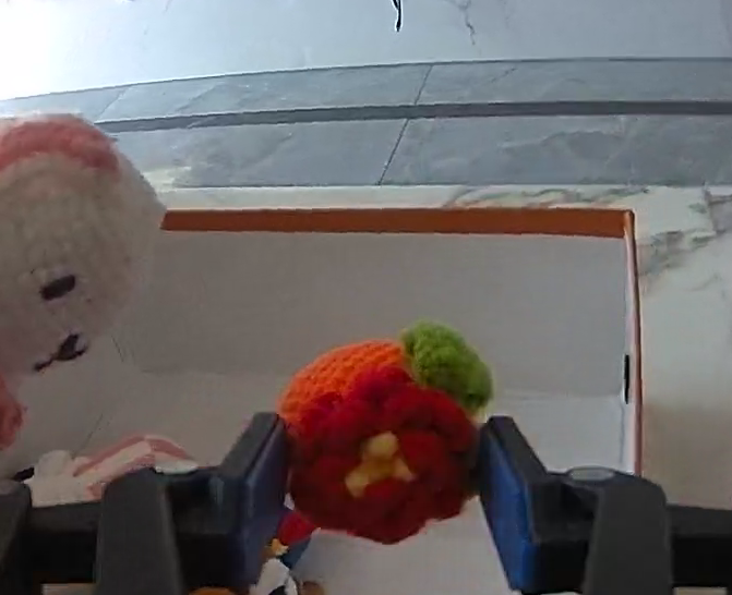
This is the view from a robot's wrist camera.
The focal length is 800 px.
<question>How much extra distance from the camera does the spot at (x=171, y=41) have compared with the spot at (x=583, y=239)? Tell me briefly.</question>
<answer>Approximately 1.52 metres.</answer>
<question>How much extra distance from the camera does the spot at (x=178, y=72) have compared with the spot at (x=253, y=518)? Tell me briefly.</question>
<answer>Approximately 1.82 metres.</answer>
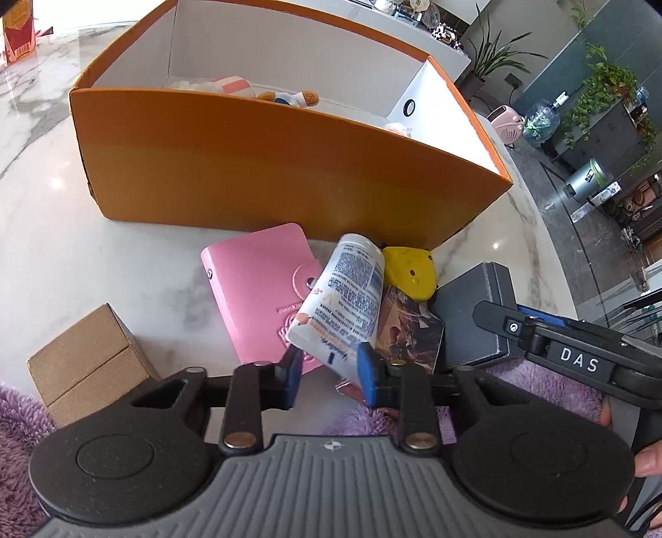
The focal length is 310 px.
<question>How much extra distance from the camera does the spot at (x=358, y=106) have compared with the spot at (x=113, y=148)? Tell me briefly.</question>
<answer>Approximately 0.23 metres.</answer>
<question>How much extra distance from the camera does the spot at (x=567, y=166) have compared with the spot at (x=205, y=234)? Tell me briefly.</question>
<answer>Approximately 1.96 metres.</answer>
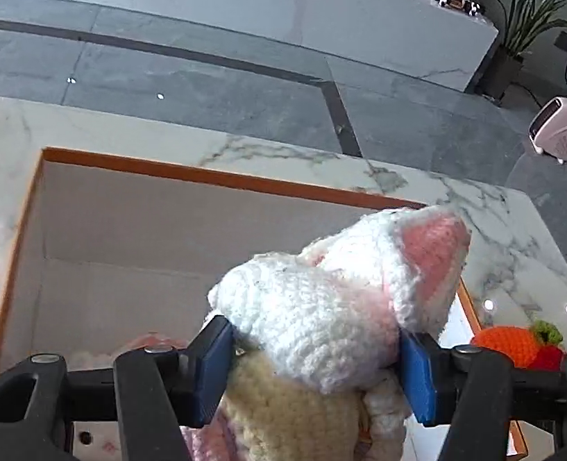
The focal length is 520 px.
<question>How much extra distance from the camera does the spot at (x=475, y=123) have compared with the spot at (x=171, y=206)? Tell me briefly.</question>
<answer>Approximately 1.43 metres.</answer>
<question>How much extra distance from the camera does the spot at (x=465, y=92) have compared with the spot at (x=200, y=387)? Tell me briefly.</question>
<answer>Approximately 1.87 metres.</answer>
